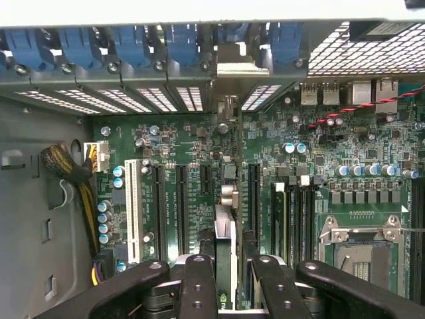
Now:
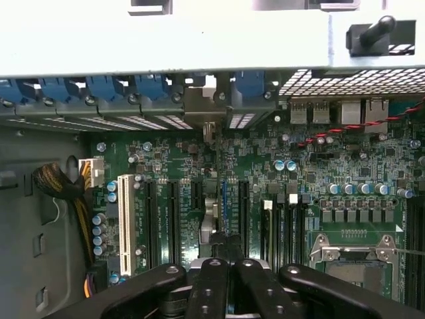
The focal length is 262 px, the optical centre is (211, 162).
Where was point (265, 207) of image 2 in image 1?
[278, 189]
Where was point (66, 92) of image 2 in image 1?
[91, 55]
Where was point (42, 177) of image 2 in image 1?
[51, 157]
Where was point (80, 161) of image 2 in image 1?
[85, 144]
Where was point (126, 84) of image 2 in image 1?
[152, 50]
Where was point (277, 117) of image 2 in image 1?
[287, 99]
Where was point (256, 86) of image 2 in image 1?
[291, 50]
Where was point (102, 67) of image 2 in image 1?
[148, 15]
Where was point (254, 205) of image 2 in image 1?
[263, 189]
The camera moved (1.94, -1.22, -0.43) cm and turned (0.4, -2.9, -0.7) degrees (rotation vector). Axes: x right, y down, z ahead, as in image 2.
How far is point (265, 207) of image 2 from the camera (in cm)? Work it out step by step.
Same point in image 1: (278, 189)
Lens distortion: small
Corrected for the turn = (278, 189) rotated by (-0.4, 2.9, 0.7) degrees = (292, 192)
Parallax in x = 292 - 265 = 27 px
Pixels from centre = 292 - 211 = 81 px
Depth = (focal length * move right - pixels from centre * move ahead) / parallax = (262 * 1.94 - 81 * (-0.43)) / 27 = (508.28 - (-34.83)) / 27 = 543.11 / 27 = 20.1 cm
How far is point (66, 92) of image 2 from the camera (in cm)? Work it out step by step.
Same point in image 1: (91, 55)
Lens distortion: small
Corrected for the turn = (91, 55) rotated by (-0.4, 2.9, 0.7) degrees = (108, 58)
Parallax in x = 108 - 66 = 42 px
Pixels from centre = 108 - 211 = -103 px
Depth = (focal length * move right - pixels from centre * move ahead) / parallax = (262 * 1.94 - (-103) * (-0.43)) / 42 = (508.28 - 44.29) / 42 = 463.99 / 42 = 11.0 cm
